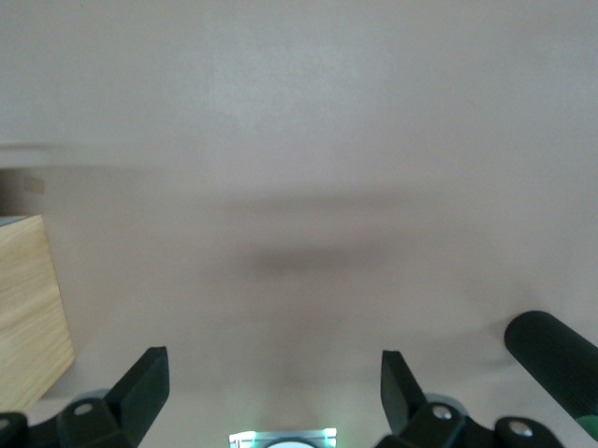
Question: How far away does pixel (192,296) sit from the point where this was shot?
A. 19.7 cm B. 33.9 cm C. 58.5 cm
Answer: C. 58.5 cm

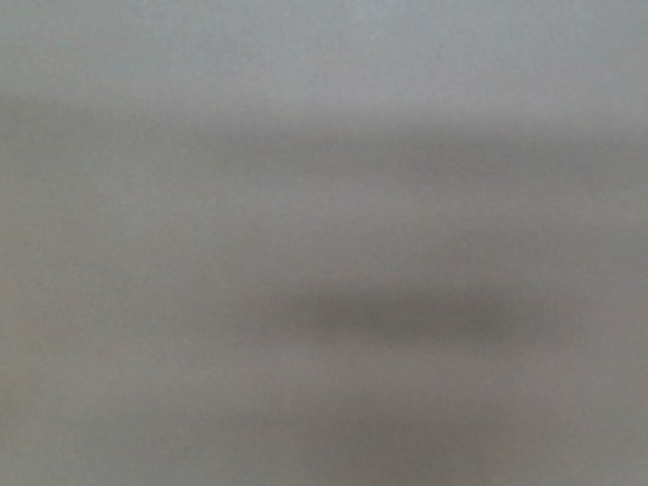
Question: How far away does pixel (50,239) sit from the point where this was shot?
A. 51.4 cm B. 86.9 cm
Answer: A. 51.4 cm

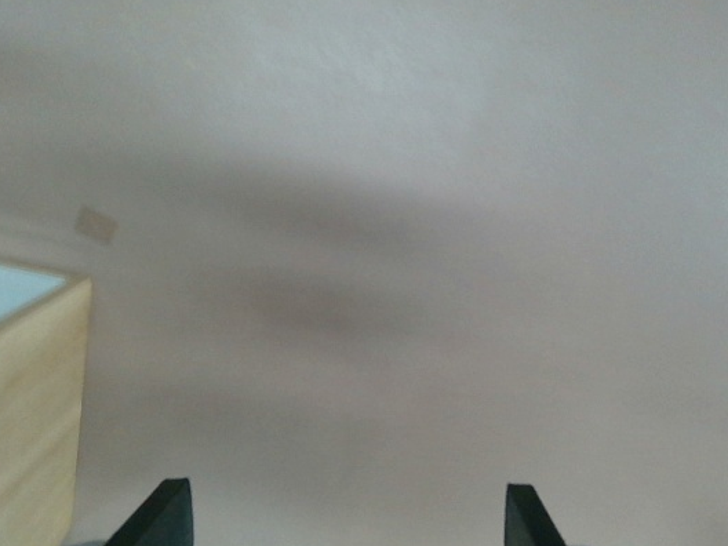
Question: How far away does pixel (625,248) sit from the point where this was shot?
A. 44.5 cm B. 25.3 cm C. 14.4 cm D. 78.4 cm
Answer: A. 44.5 cm

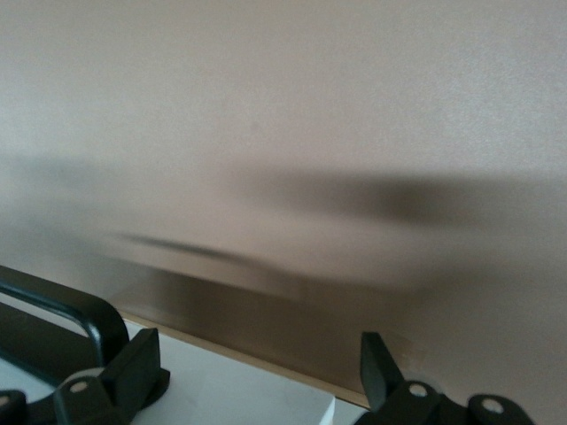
Question: How far away does pixel (432,212) sit from the point where this was shot?
A. 42.8 cm B. 21.6 cm C. 10.9 cm D. 5.5 cm
Answer: B. 21.6 cm

